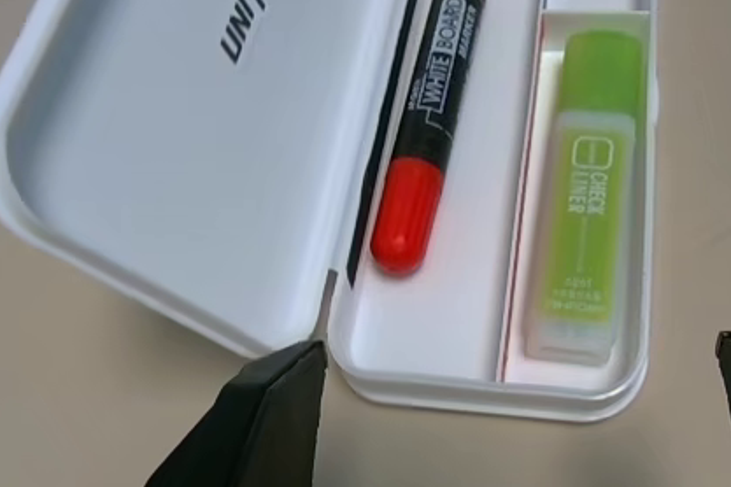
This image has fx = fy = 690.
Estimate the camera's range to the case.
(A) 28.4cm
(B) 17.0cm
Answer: B
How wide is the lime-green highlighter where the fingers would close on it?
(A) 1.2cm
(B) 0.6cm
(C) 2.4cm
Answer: C
